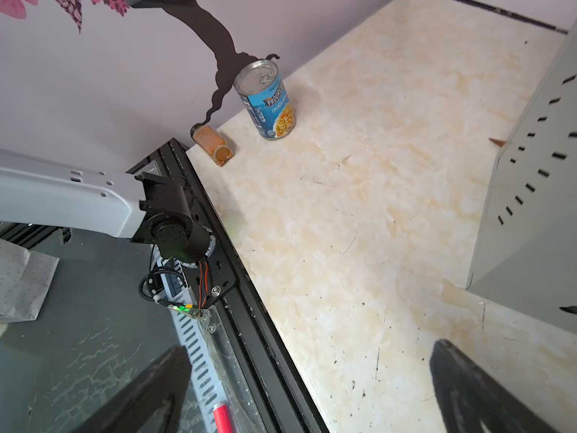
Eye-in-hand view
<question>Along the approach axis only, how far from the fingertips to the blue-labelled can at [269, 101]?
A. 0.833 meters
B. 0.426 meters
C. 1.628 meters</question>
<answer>B</answer>
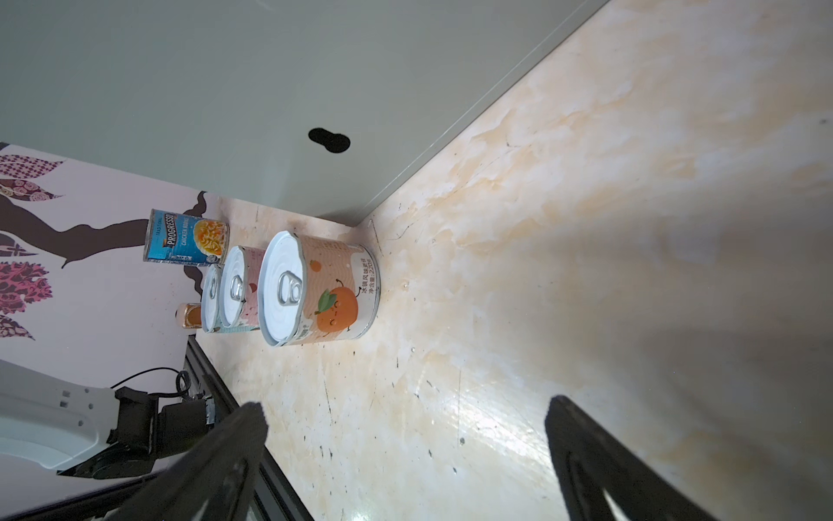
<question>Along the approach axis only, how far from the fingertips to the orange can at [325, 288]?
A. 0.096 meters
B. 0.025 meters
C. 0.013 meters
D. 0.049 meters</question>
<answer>A</answer>
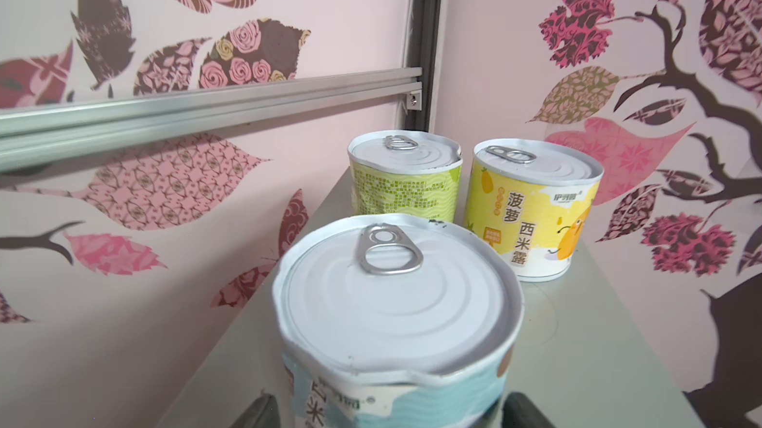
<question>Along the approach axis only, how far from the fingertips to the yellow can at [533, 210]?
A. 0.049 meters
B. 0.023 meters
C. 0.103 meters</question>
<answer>C</answer>
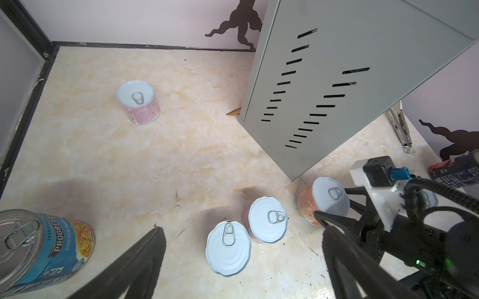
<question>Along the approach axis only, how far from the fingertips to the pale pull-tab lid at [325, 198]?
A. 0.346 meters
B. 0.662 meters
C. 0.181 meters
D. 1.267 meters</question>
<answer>C</answer>
